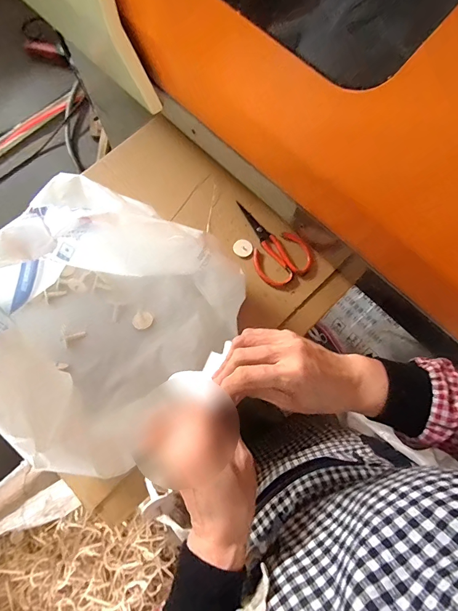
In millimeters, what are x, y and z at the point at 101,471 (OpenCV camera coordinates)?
(-160, 209, 437)

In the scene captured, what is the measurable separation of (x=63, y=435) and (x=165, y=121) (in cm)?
58.1

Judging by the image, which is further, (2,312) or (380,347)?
(380,347)

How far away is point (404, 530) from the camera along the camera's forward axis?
23.7cm

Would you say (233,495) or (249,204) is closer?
(233,495)

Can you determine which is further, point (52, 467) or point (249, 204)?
point (249, 204)

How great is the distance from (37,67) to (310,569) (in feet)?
6.291

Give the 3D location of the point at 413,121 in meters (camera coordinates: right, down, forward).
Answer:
(0.172, -0.171, 0.323)

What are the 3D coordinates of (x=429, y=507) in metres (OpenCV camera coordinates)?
(0.139, 0.140, 0.241)

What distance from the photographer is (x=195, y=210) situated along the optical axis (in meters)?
0.692

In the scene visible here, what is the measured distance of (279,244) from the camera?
2.228ft

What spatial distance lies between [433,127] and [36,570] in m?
1.262

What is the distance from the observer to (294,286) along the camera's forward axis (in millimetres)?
660

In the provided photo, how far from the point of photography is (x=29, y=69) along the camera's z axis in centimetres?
146.3

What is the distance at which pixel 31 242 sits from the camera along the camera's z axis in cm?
39.5

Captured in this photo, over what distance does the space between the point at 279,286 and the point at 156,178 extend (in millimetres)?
330

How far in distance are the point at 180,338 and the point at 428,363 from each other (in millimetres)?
393

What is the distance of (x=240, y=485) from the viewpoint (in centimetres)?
28.1

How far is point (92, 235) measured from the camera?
1.666ft

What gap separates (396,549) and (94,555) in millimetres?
1022

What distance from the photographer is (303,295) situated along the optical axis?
65.7 centimetres

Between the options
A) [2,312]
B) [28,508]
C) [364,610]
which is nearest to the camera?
[364,610]

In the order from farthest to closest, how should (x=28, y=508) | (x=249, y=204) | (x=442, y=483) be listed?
(x=28, y=508), (x=249, y=204), (x=442, y=483)
